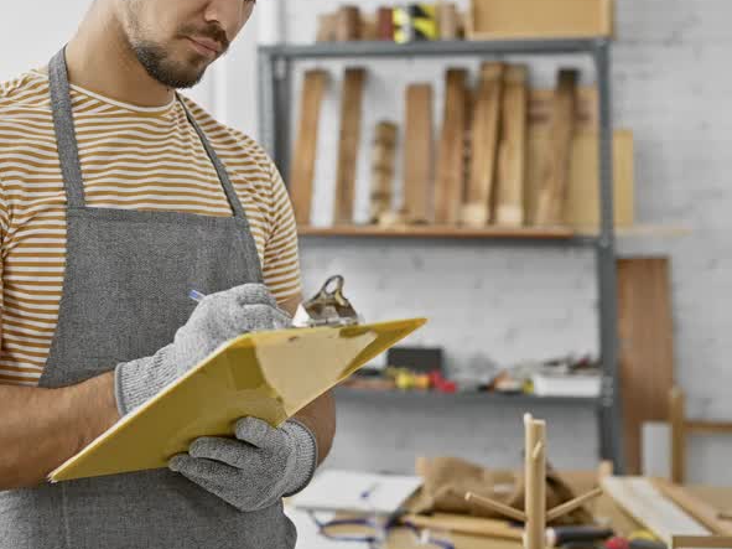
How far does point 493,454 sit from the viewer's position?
4.94m

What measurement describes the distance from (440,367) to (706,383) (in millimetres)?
1014

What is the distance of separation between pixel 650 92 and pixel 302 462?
142 inches

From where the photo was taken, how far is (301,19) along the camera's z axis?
4.89 meters

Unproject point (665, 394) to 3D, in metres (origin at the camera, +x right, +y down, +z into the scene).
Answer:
(1.11, 0.45, 4.84)

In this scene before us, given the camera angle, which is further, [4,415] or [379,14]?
[379,14]

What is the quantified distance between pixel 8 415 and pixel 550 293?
12.3 ft

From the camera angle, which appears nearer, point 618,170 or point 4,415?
point 4,415

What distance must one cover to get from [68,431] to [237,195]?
0.47 metres

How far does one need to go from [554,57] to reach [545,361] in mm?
1163

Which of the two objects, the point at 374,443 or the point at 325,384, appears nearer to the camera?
the point at 325,384

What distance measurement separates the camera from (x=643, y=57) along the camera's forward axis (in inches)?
191

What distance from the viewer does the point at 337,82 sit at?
16.1ft

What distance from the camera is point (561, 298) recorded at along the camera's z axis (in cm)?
490

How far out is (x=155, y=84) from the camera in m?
1.59

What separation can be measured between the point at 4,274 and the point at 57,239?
7 cm

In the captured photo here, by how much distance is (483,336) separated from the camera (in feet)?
16.1

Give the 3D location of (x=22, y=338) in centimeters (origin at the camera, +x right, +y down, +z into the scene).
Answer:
(-39, 7, 141)

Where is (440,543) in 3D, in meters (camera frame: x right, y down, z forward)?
(0.17, 0.63, 3.02)

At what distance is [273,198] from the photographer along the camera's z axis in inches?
69.9

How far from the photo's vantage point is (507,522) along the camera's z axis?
316 centimetres
